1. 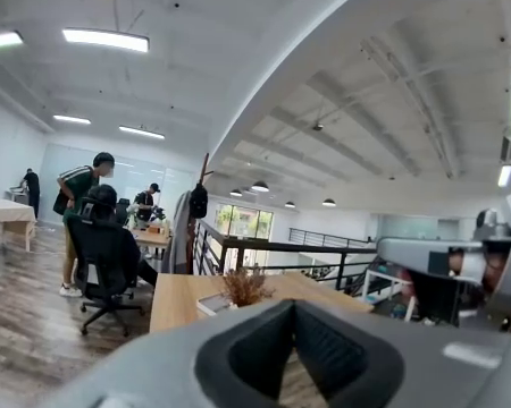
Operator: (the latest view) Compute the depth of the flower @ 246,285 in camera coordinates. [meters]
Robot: It's 0.62 meters away.
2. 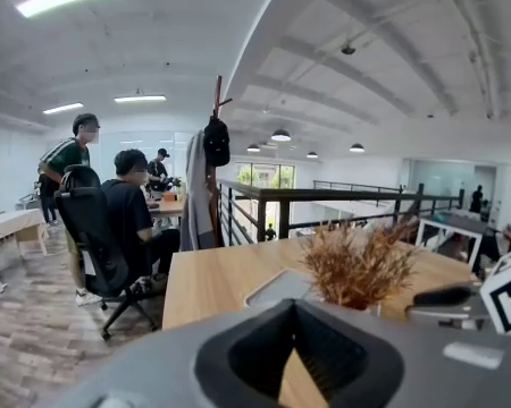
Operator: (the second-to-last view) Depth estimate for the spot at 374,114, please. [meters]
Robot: It's roughly 2.76 meters from the lens.
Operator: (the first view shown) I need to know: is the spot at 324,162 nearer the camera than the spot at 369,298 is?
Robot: No.
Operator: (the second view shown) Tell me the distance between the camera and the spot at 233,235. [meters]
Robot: Looks like 2.13 meters.
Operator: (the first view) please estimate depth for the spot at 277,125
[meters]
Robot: It's 4.14 meters away.
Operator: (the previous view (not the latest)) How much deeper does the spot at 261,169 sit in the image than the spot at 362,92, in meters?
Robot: The gap is 4.68 meters.
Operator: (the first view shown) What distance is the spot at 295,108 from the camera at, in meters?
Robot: About 3.40 meters from the camera.
